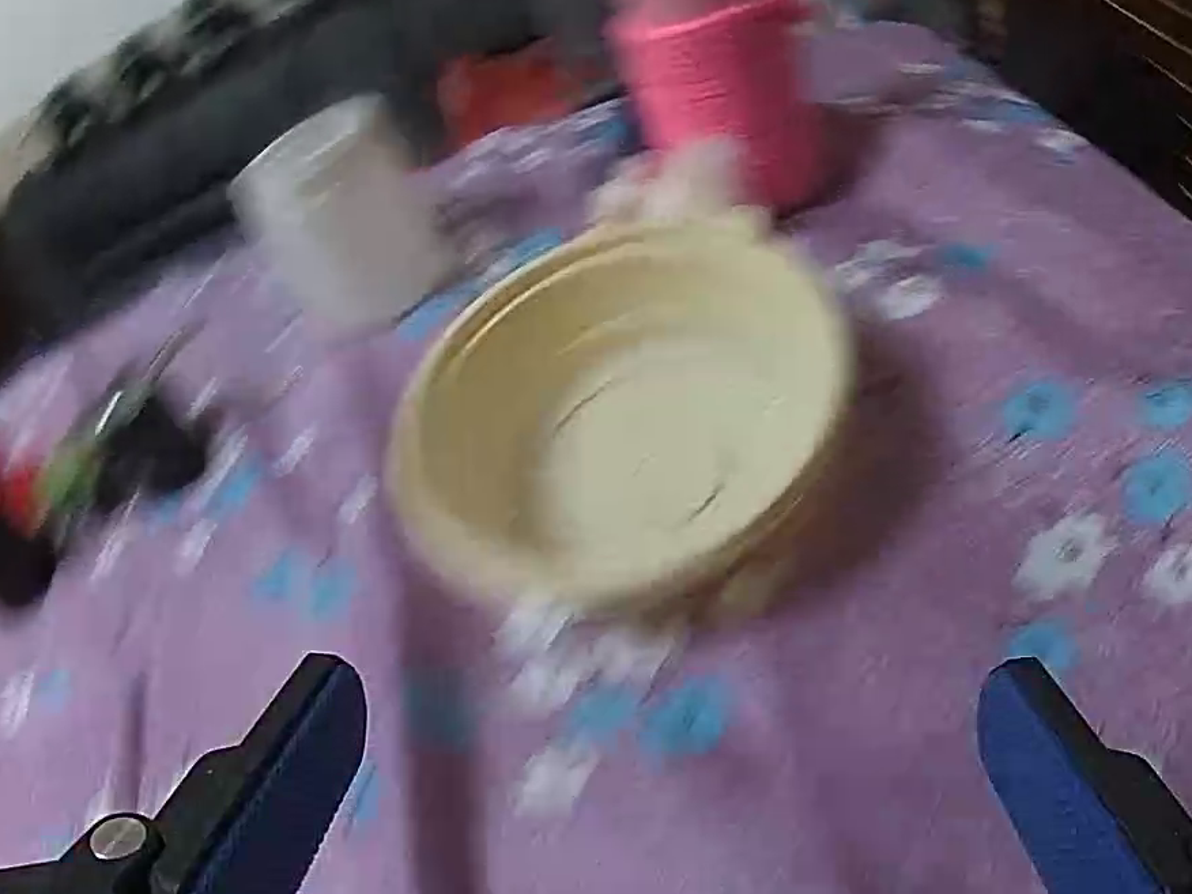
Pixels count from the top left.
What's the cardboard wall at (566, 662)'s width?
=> I can't tell, because I don't see any cardboard wall.
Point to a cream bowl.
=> (621, 408)
